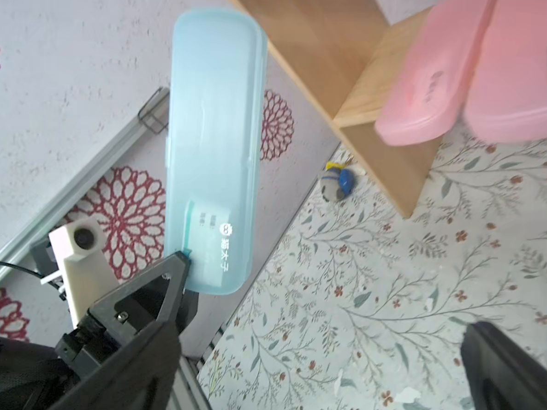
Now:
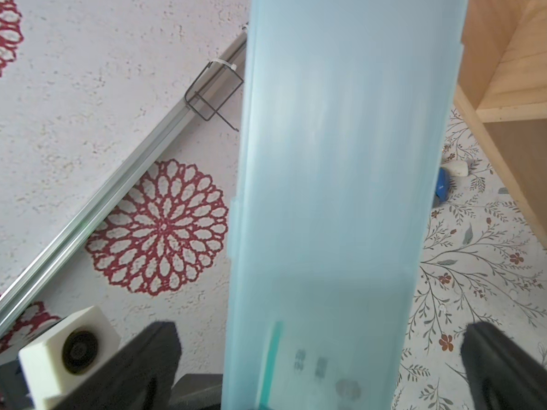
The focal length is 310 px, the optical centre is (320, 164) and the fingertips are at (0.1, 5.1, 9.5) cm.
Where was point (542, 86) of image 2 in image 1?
[364, 104]
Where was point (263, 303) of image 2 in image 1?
[183, 192]
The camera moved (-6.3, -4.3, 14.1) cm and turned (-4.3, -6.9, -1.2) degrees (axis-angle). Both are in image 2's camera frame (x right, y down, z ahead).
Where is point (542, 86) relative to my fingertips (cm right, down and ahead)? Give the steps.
Same point in image 1: (364, 104)
Lens distortion: small
Corrected for the turn = (364, 104) rotated by (4.3, 6.9, 1.2) degrees = (406, 79)
Disparity in x = 406 - 542 = -136 px
Pixels from centre = 406 - 320 = 86 px
Depth = (focal length * move right - pixels from centre * move ahead) / disparity = (310 * (-6.3) - 86 * 14.1) / (-136) = (-1953 - 1212.6) / (-136) = -3165.6 / (-136) = 23.3 cm
Right of the camera ~ 16.8 cm
Down from the camera ~ -5.4 cm
Offset = (right, down, depth) - fingertips = (16.8, -5.4, 23.3) - (0.1, 5.1, 9.5) = (16.7, -10.5, 13.8) cm
Between the fingers? no
